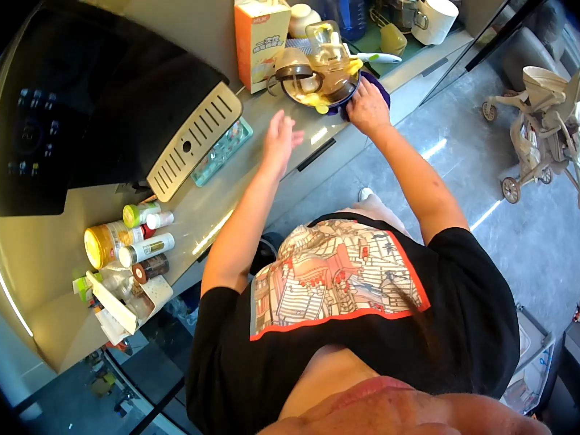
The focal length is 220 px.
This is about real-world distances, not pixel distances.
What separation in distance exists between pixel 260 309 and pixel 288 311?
3.7 cm

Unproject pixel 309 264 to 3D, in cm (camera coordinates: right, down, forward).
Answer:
(2.5, 6.0, 28.2)

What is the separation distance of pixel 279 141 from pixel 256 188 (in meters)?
0.097

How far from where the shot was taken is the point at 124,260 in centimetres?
48.2

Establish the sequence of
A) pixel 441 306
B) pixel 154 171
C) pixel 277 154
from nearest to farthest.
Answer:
1. pixel 441 306
2. pixel 277 154
3. pixel 154 171

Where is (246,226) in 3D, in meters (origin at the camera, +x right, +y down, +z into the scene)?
(-0.078, 0.016, 0.397)

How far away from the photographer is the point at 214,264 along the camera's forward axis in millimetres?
372

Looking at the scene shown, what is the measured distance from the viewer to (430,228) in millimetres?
328

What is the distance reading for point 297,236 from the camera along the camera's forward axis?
39.1 centimetres

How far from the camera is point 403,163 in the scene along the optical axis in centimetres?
37.4

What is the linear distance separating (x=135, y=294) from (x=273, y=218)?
98.1 centimetres

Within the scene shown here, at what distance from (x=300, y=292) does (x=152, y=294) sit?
2.015 ft

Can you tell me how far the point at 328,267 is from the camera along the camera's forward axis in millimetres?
255

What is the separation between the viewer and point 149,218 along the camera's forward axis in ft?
1.880

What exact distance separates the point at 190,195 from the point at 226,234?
2.280 ft

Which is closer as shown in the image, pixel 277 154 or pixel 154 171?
pixel 277 154

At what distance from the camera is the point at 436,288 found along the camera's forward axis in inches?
6.85

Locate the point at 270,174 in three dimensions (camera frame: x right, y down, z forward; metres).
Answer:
(-0.035, -0.076, 0.395)

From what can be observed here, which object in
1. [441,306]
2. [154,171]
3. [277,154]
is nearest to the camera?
[441,306]

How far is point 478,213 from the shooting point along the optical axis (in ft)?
3.466

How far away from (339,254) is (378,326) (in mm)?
127

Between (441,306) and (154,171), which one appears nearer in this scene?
(441,306)
